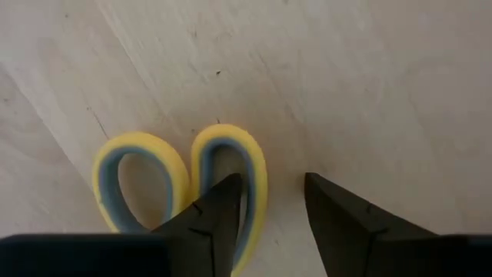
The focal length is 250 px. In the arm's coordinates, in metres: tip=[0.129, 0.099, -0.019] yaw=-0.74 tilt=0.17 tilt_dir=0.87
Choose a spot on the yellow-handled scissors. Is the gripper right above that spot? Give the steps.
Yellow-handled scissors: pixel (184, 181)
Where the gripper would land: (271, 181)
Offset right in the picture ≈ -0.034 m
Offset up in the picture ≈ 0.006 m
Picture right, in the arm's axes = (cos(yaw), sin(yaw)) = (cos(-0.74), sin(-0.74)) = (0.738, -0.674)
Picture up, in the arm's axes = (-sin(yaw), cos(yaw)) = (0.674, 0.738)
Move = offset right * picture right + offset up * picture up = -0.034 * (0.738, -0.674) + 0.006 * (0.674, 0.738) = (-0.021, 0.027) m
Target = tip + move = (0.129, 0.099) + (-0.021, 0.027) = (0.108, 0.126) m
Distance to move = sqrt((-0.021)^2 + 0.027^2) = 0.034 m
Lined up (within 0.02 m)? 0.034 >= 0.02, so no
